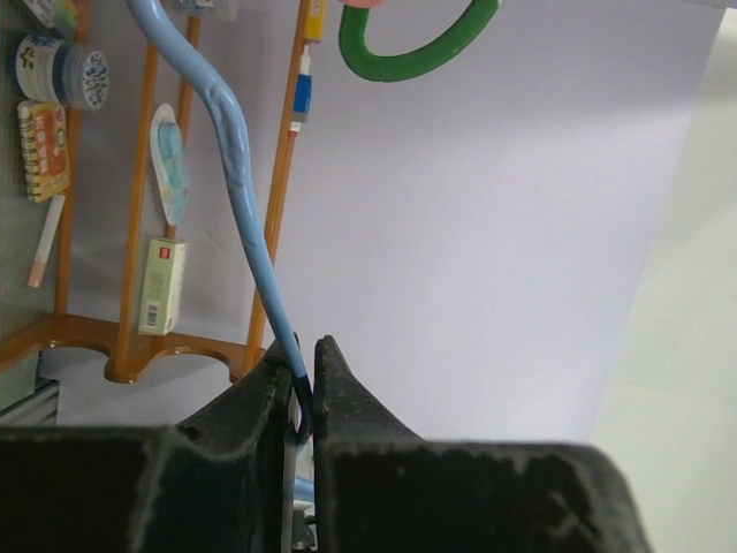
Q: How do the point at <571, 24> and the point at <154, 307> compare, which is closer to the camera? Reply in plain English.
A: The point at <154, 307> is in front.
Q: How do the point at <578, 396> and the point at <108, 255> compare, which is closer to the camera? Reply in plain English.
A: The point at <108, 255> is in front.
Q: Estimate the distance that separates the point at <108, 255> and the point at <571, 24>. Reply in plain English.
A: About 0.736 meters, straight-line.
Q: Please report the distance between the lens and the point at <326, 224>. Reply in plain English.
A: Somewhere near 0.731 meters.
Q: Could you estimate how far the point at <530, 373> is from the camera? Reply in plain English.
A: About 0.820 meters.
Q: Give me the range from the camera to the point at <480, 118>. Reply in plain English.
A: Close to 0.734 meters.
Q: distance the point at <480, 118> and the point at <326, 224>
Reply in plain English.
A: I'd say 0.271 meters.
